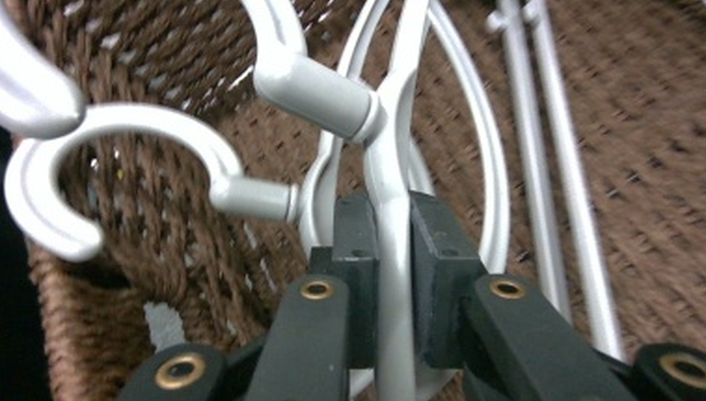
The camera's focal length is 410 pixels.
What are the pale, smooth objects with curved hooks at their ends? Clothes hangers
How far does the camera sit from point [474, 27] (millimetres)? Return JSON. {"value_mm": 224}
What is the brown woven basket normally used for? It is normally used for storing or carrying items.
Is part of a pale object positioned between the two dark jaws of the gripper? Yes, part of a pale object is positioned between the jaws.
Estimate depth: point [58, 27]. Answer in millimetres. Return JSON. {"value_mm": 173}
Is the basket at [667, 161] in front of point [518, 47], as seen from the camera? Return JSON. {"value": true}
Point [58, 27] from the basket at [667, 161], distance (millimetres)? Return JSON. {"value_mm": 267}
